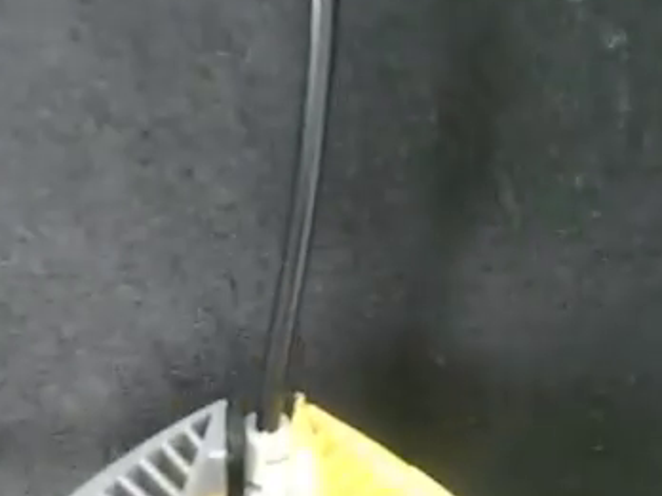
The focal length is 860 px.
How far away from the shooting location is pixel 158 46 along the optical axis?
134mm

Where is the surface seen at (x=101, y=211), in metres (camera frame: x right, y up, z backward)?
(-0.038, 0.006, -0.144)

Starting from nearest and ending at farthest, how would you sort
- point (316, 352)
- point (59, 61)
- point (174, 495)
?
1. point (174, 495)
2. point (59, 61)
3. point (316, 352)

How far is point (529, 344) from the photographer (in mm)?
156

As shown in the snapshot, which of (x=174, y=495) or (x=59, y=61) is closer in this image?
(x=174, y=495)

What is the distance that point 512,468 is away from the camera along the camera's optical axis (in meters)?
0.166

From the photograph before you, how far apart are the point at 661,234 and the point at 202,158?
0.077 metres

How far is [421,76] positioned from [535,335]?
2.01 inches

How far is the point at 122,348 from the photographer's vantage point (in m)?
0.154

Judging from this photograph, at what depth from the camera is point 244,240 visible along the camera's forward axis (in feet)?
0.481

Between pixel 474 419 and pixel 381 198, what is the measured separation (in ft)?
0.155

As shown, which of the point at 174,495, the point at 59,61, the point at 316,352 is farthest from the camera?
the point at 316,352

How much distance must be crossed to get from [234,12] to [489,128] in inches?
1.73

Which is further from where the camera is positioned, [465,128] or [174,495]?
[465,128]

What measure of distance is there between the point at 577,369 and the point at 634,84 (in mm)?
51

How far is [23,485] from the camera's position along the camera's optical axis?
0.165 meters

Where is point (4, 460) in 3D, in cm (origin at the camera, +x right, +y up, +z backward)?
(-6.3, -4.1, -16.3)

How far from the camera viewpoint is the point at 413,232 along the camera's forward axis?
147 mm

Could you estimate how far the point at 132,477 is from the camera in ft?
0.343

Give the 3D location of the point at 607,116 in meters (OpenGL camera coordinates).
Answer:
(0.044, 0.021, -0.141)

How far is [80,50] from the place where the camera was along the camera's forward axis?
13.4 cm

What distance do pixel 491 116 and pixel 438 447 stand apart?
6.4 centimetres
